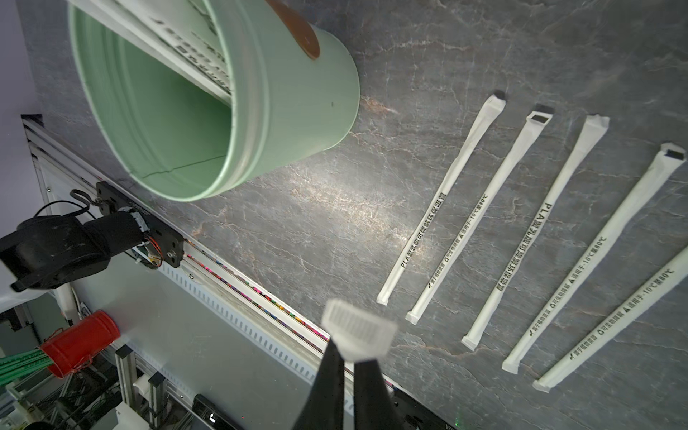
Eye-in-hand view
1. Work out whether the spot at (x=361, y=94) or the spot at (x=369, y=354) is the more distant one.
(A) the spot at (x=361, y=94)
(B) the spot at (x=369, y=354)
A
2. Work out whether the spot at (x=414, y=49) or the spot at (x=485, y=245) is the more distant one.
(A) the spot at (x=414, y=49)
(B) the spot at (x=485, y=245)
B
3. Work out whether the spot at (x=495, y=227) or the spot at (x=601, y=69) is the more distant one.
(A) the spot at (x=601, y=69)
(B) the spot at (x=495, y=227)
B
